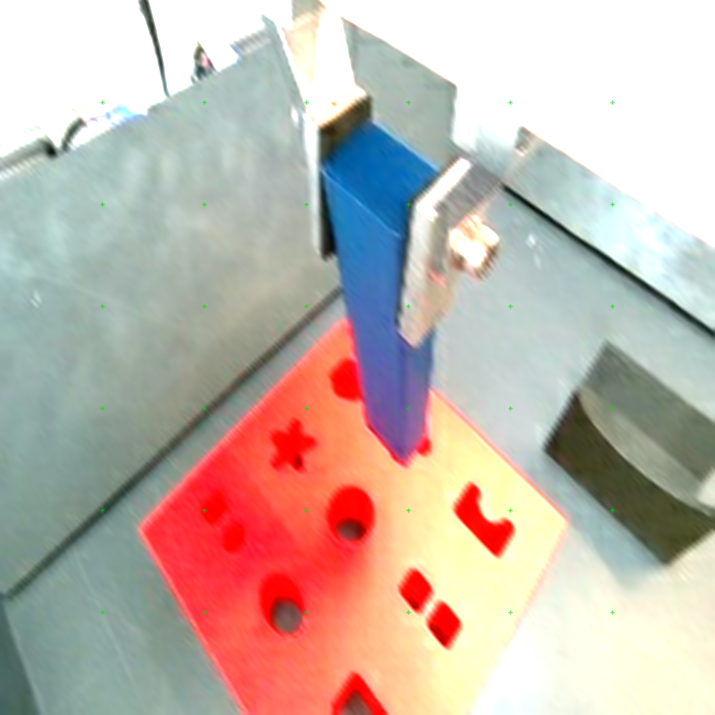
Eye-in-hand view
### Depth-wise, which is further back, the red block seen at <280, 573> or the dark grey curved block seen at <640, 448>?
dark grey curved block

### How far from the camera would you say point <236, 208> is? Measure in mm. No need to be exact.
429

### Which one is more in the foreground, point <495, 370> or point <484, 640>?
point <484, 640>

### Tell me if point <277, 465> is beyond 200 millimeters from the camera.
Yes

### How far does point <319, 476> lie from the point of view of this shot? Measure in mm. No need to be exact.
346

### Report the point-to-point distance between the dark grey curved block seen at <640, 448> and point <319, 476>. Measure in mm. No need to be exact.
308

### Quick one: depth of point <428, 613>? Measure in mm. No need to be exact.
300

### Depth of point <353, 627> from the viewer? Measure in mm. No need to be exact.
295

